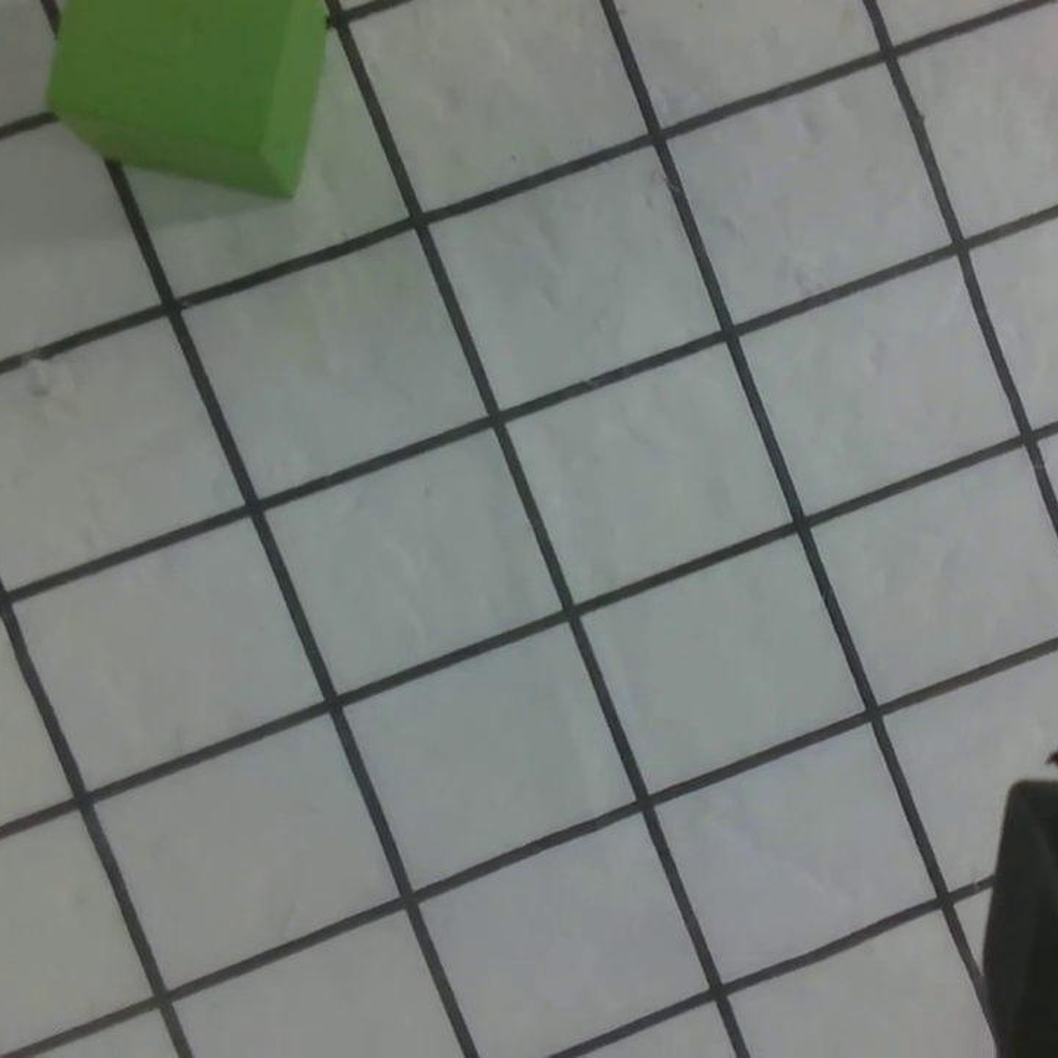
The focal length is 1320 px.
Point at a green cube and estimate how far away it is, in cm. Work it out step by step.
Position in the image: (194, 90)
Endpoints: (47, 110), (315, 110)
Size in the image = 315 − 47 = 268 px
Physical size ≈ 4.6 cm
Depth = focal length × physical size / size in the image = 1320 × 4.6 / 268 = 22.7 cm
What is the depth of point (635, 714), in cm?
25.3
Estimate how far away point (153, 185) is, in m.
0.246
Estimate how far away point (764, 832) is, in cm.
25.5
